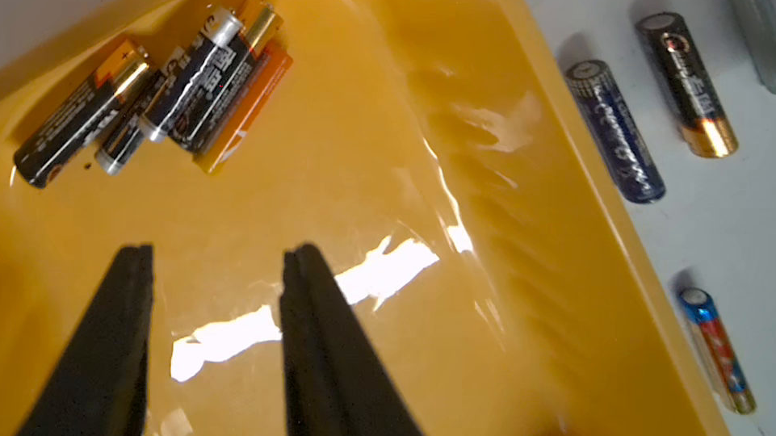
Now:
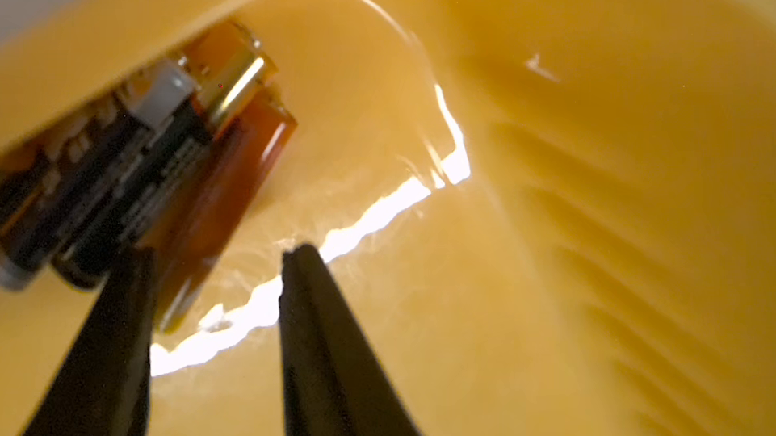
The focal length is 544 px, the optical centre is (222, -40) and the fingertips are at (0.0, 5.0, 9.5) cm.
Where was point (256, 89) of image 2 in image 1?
[273, 32]
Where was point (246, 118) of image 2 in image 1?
[269, 49]
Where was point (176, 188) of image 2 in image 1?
[235, 92]
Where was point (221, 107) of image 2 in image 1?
[255, 41]
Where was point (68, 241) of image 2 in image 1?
[179, 118]
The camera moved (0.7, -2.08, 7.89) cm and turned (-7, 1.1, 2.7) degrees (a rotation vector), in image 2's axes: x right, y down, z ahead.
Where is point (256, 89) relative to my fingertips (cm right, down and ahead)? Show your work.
In image 1: (273, 32)
Lens distortion: small
With the camera's turn undone = (273, 32) rotated by (7, -1.1, -2.7) degrees = (264, -37)
Disparity in y = -37 - 89 = -126 px
Pixels from centre = -37 - (-40) = 3 px
Depth = (focal length · move down - pixels from centre · move ahead) / disparity = (544 · (-2.08) - 3 · 7.89) / (-126) = (-1131.52 - 23.67) / (-126) = -1155.19 / (-126) = 9.2 cm
Right of the camera ≈ 0.6 cm
Down from the camera ≈ 2.0 cm
Offset = (right, down, depth) - fingertips = (0.6, 2.0, 9.2) - (0.0, 5.0, 9.5) = (0.6, -3.0, -0.3) cm
Is that point where the fingertips would close? no
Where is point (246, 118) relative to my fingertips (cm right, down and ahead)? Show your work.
In image 1: (269, 49)
Lens distortion: small
With the camera's turn undone = (269, 49) rotated by (7, -1.1, -2.7) degrees = (261, -20)
Disparity in y = -20 - 118 = -138 px
Pixels from centre = -20 - (-40) = 20 px
Depth = (focal length · move down - pixels from centre · move ahead) / disparity = (544 · (-2.08) - 20 · 7.89) / (-138) = (-1131.52 - 157.8) / (-138) = -1289.32 / (-138) = 9.3 cm
Right of the camera ≈ 0.4 cm
Down from the camera ≈ 2.5 cm
Offset = (right, down, depth) - fingertips = (0.4, 2.5, 9.3) - (0.0, 5.0, 9.5) = (0.4, -2.5, -0.2) cm
Is that point where the fingertips would close? no
